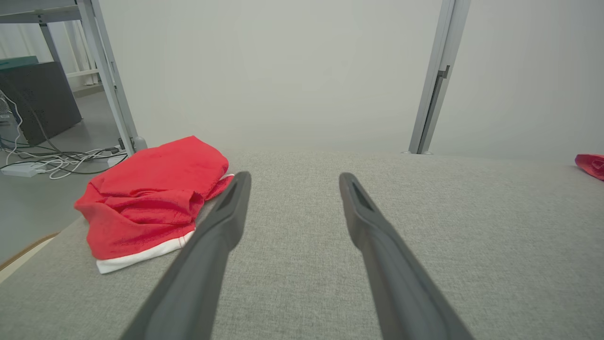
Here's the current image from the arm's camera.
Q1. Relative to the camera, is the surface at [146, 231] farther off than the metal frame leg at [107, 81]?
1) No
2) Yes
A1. 1

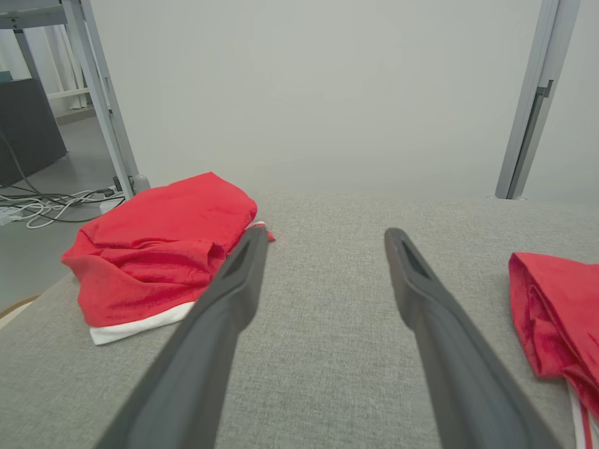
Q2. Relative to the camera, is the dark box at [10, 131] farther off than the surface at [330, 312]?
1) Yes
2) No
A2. 1

